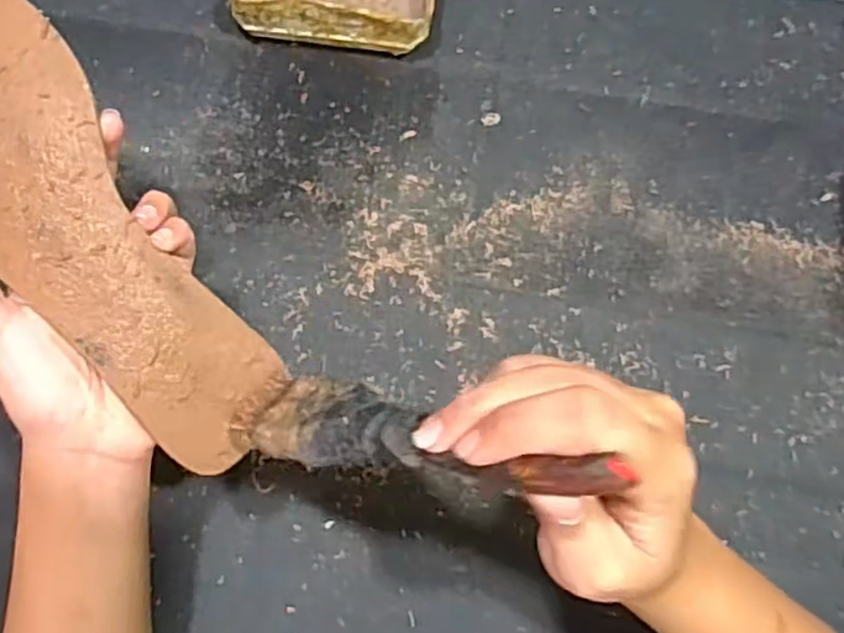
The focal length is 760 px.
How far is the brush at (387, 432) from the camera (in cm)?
26.7
